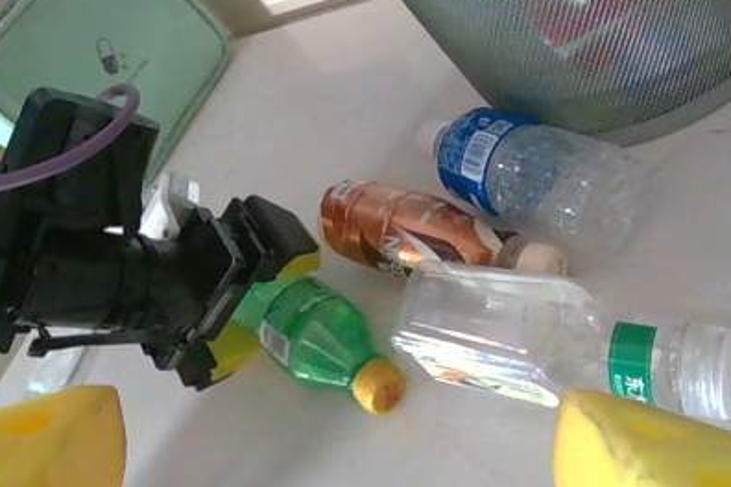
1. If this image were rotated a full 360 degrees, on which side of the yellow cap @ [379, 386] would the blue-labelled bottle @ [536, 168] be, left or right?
right
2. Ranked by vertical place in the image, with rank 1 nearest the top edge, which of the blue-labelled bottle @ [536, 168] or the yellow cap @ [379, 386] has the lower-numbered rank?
the blue-labelled bottle
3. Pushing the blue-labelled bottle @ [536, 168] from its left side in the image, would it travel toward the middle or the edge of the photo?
the edge
